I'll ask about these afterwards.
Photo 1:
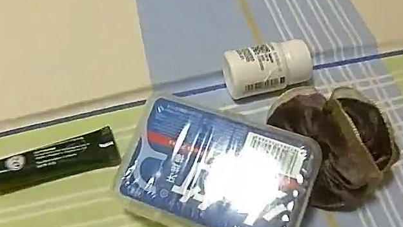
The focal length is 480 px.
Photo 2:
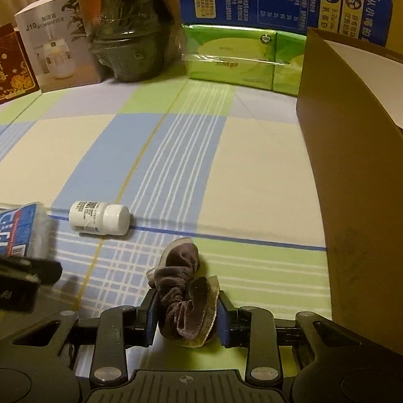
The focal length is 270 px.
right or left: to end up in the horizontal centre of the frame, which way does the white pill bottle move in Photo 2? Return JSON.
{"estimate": "right"}
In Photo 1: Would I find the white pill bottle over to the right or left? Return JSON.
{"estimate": "right"}
